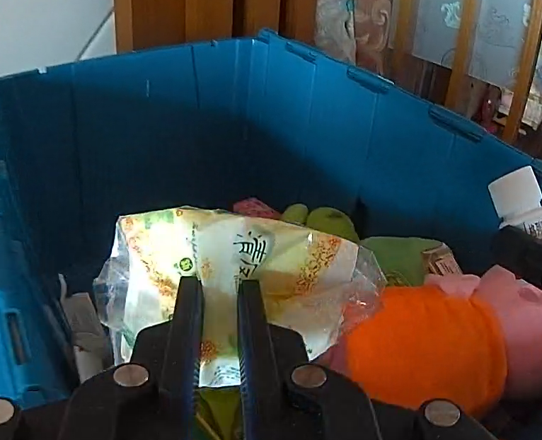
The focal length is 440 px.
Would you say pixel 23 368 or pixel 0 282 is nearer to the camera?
pixel 23 368

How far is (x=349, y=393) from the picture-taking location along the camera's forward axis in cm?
7.8

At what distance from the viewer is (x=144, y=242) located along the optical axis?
0.131 metres

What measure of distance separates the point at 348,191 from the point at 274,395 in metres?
0.440

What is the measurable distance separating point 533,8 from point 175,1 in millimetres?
957

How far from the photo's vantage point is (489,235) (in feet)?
1.201

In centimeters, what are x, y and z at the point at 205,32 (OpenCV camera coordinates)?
(-11.4, -34.0, 73.4)

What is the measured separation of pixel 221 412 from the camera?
267mm

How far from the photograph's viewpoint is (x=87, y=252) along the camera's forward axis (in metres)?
0.582

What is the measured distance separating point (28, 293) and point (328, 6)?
98.4 centimetres

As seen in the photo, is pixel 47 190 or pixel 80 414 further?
pixel 47 190

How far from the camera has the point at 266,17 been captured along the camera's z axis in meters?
0.831

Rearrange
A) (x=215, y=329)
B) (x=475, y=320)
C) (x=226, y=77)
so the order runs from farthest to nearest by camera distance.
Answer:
(x=226, y=77) > (x=475, y=320) > (x=215, y=329)

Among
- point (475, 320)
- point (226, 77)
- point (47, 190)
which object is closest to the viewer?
point (475, 320)

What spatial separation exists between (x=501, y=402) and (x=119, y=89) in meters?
0.512

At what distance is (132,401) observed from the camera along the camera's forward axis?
72 mm

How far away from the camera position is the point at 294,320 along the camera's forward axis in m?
0.131

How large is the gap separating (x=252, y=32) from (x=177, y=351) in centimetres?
84.8

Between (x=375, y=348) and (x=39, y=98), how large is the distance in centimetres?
45.0

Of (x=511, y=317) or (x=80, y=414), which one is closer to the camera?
(x=80, y=414)

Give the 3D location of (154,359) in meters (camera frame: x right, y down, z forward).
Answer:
(-0.024, 0.031, 0.089)

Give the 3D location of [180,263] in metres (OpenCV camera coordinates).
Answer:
(-0.027, 0.013, 0.128)

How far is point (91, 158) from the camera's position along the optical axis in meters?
0.522
